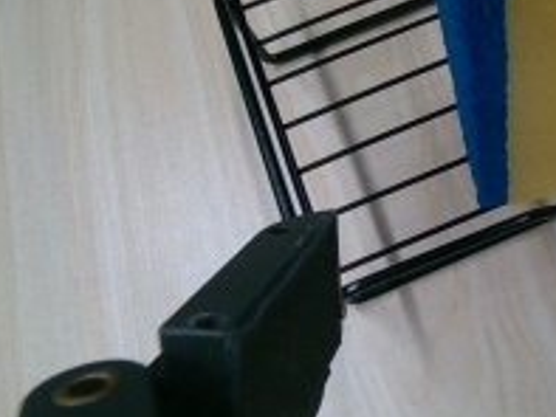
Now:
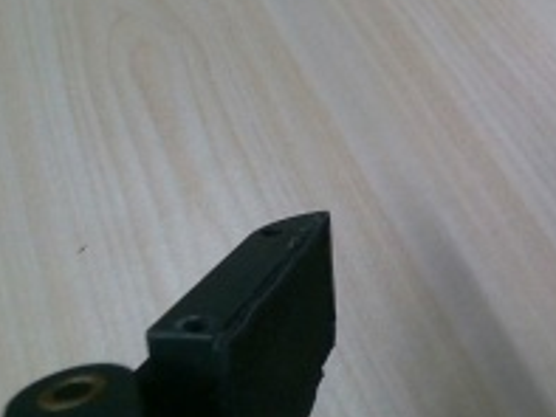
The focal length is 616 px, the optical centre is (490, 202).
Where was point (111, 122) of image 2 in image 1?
out of view
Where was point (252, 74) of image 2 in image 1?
out of view
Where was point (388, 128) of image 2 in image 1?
out of view
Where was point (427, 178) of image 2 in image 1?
out of view
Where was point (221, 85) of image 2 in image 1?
out of view
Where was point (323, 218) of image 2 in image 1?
on the gripper
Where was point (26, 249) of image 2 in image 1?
out of view
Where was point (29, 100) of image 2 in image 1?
out of view
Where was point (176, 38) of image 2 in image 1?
out of view
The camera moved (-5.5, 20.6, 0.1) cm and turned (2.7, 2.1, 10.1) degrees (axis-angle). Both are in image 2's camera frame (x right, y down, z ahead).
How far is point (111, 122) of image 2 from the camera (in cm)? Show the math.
In image 1: out of view, so can't triangulate
Estimated depth ≈ 16.2 cm
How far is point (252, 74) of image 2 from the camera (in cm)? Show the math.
In image 1: out of view, so can't triangulate
Estimated depth ≈ 16.3 cm
